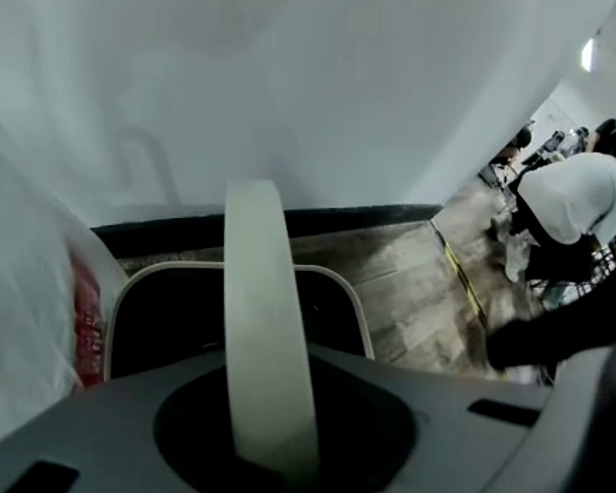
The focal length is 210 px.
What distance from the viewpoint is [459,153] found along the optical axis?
0.452m

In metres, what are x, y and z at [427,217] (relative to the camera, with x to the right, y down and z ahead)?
(0.461, -0.108, 0.794)

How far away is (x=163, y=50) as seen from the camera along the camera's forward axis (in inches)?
4.20

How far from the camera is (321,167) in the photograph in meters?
0.318

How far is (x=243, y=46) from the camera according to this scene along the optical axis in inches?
5.26

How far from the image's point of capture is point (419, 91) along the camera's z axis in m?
0.250

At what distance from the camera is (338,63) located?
180mm

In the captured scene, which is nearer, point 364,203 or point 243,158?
point 243,158

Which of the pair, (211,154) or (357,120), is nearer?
(211,154)

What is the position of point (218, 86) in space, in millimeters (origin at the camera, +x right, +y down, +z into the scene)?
(-77, -146, 155)

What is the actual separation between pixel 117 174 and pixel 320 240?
433mm

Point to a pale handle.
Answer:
(267, 271)

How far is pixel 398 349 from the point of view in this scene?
1.600 feet

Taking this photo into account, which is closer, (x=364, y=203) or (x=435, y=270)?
(x=364, y=203)

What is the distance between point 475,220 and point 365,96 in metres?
1.340

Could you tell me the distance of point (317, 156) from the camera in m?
0.293

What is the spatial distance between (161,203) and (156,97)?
14.4cm

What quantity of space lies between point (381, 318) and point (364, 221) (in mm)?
249
